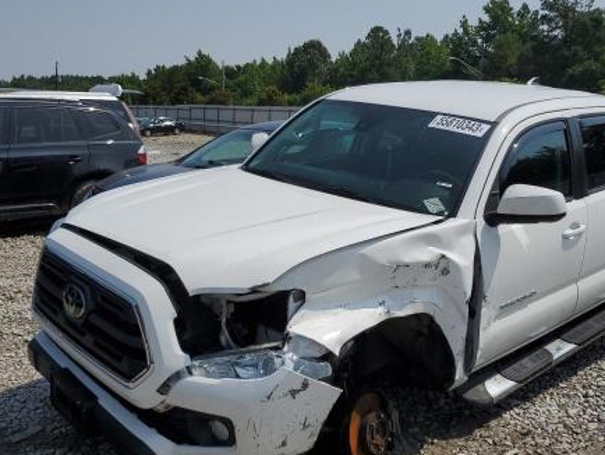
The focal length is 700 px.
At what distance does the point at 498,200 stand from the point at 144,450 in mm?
2236

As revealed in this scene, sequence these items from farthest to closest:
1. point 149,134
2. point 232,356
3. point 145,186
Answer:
point 149,134
point 145,186
point 232,356

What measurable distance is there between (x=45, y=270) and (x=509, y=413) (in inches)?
116

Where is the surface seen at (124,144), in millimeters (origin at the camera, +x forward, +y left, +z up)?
(10136, 2518, 1173)

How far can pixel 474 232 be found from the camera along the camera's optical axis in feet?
11.9

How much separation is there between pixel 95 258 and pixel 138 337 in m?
0.51

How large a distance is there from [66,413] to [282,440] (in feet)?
3.92

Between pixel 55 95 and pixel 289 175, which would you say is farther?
pixel 55 95

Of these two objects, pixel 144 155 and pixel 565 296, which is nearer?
pixel 565 296

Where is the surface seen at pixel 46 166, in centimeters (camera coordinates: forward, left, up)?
(939, 335, 79)

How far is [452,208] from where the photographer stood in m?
3.66

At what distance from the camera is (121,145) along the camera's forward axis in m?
10.1

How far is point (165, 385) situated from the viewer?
110 inches

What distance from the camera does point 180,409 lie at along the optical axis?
2877 millimetres

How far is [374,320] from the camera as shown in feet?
10.3

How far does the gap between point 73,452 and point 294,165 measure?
209cm

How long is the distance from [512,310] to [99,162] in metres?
7.18

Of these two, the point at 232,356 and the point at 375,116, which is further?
the point at 375,116

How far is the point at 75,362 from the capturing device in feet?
11.1

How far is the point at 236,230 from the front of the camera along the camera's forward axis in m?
3.22

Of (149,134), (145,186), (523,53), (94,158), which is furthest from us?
(523,53)

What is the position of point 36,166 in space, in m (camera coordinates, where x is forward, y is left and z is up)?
(9.32, 3.45, 0.78)

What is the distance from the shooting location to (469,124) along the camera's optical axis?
13.4 ft
